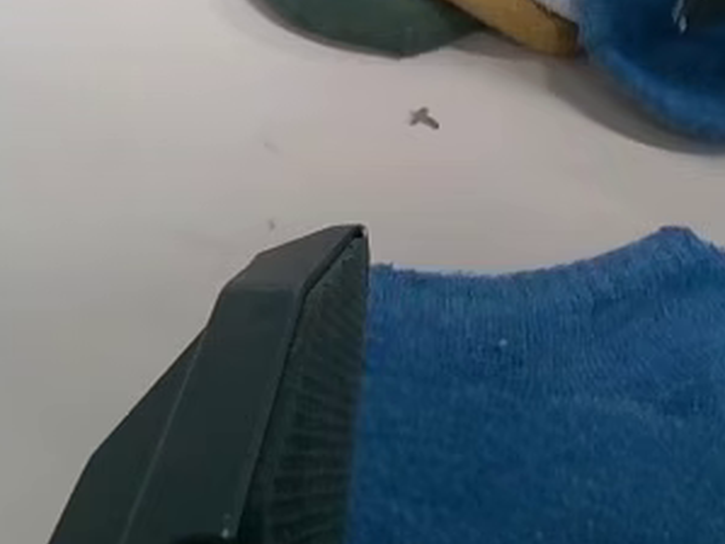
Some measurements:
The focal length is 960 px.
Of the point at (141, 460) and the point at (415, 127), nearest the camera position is the point at (141, 460).
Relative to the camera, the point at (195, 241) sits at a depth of 19.2cm.
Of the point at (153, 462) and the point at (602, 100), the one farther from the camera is the point at (602, 100).
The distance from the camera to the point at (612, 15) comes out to 23.4cm.
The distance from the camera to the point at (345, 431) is 8.9cm.
